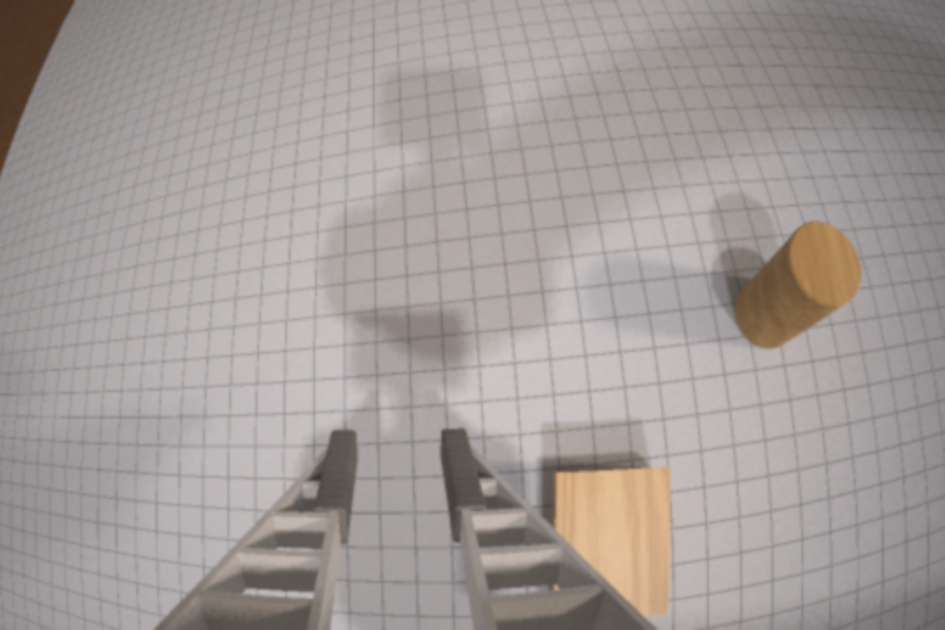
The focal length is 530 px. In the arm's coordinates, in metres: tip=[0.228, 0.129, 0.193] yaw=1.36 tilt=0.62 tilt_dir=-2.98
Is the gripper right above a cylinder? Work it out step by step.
Cylinder: at (798, 286)
Going straight down, the gripper lands at: (467, 460)
Error right in the image ≈ 0.139 m
Error up in the image ≈ 0.048 m
Image right, in the arm's axes = (cos(yaw), sin(yaw)) = (cos(1.36), sin(1.36)) = (0.209, 0.978)
Image up, in the arm's axes = (-sin(yaw), cos(yaw)) = (-0.978, 0.209)
Move = error right · image right + error up · image up = 0.139 · (0.209, 0.978) + 0.048 · (-0.978, 0.209) = (-0.018, 0.146) m
Target = tip + move = (0.228, 0.129) + (-0.018, 0.146) = (0.210, 0.275) m
Length of the move = √((-0.018)² + 0.146²) = 0.147 m
Lined up (within 0.02 m)? 0.147 ≥ 0.02, so no
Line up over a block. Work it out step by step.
Block: at (620, 529)
Going straight down, the gripper lands at: (467, 460)
Error right in the image ≈ 0.064 m
Error up in the image ≈ -0.033 m
Image right, in the arm's axes = (cos(yaw), sin(yaw)) = (cos(1.36), sin(1.36)) = (0.209, 0.978)
Image up, in the arm's axes = (-sin(yaw), cos(yaw)) = (-0.978, 0.209)
Move = error right · image right + error up · image up = 0.064 · (0.209, 0.978) + (-0.033) · (-0.978, 0.209) = (0.046, 0.056) m
Target = tip + move = (0.228, 0.129) + (0.046, 0.056) = (0.274, 0.185) m
Length of the move = √(0.046² + 0.056²) = 0.072 m
Already lined up (within 0.02 m)? 0.072 ≥ 0.02, so no
